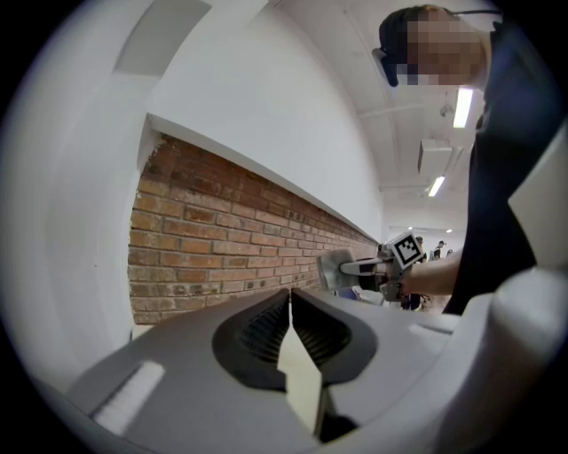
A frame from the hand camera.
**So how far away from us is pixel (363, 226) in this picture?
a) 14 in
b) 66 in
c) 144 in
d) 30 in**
b

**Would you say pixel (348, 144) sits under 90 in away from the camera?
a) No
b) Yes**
b

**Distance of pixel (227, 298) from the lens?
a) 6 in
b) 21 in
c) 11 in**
b

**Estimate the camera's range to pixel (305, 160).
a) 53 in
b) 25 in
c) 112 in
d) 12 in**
b

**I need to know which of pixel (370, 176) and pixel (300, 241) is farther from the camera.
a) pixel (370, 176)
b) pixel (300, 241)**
a

